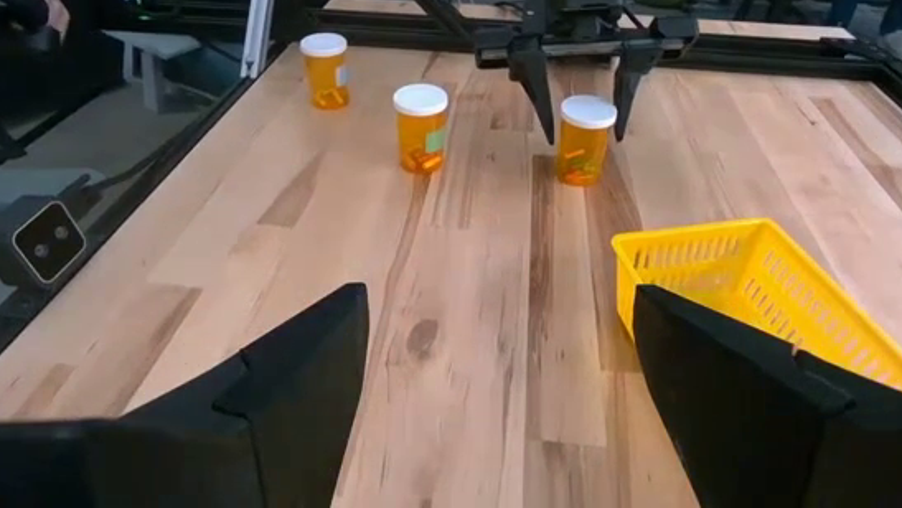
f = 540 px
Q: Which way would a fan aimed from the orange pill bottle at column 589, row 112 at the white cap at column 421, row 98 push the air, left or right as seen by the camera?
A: Left.
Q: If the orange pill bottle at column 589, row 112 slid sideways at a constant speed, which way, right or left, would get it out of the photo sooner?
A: Right.
